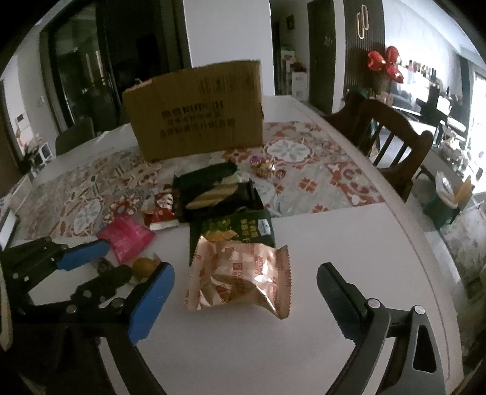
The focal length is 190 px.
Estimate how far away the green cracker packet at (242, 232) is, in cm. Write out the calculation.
True size ≈ 8.8 cm
Endpoints: (189, 243), (272, 226)
Apparent size = √((272 - 189)² + (243 - 226)²) = 85 px
Distance from the camera = focal length · true size / apparent size = 190 · 8.8 / 85 = 19.7 cm
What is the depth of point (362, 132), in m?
0.49
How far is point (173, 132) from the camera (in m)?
0.28
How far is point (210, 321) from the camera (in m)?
0.14
